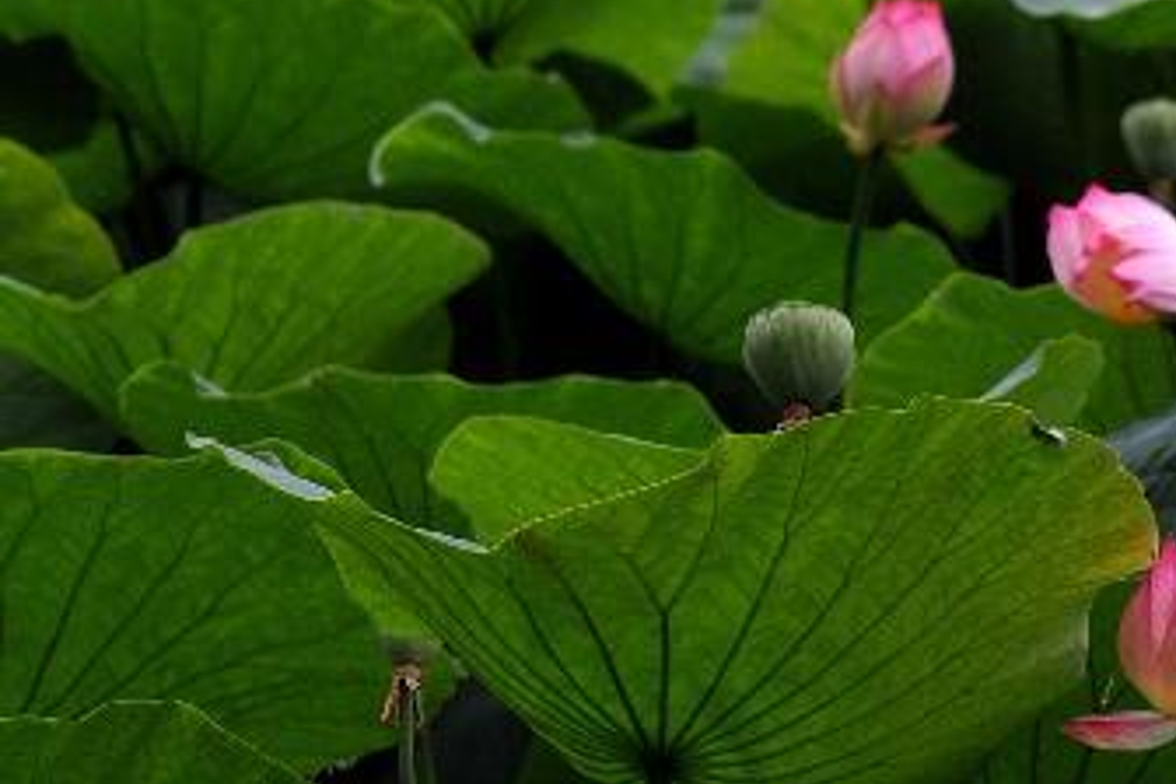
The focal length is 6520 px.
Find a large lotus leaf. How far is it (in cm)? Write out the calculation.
Location: (782, 621)
Edge pixels: (376, 607), (1146, 558)
Size in pixels = sqrt((1146 - 376)^2 + (607 - 558)^2) = 772 px
Real size ≈ 33.4 cm
Depth = focal length * real size / size in pixels = 6520 * 33.4 / 772 = 282.1 cm
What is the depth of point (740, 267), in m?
3.493
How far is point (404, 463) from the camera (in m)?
3.227
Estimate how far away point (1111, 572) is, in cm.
284.1
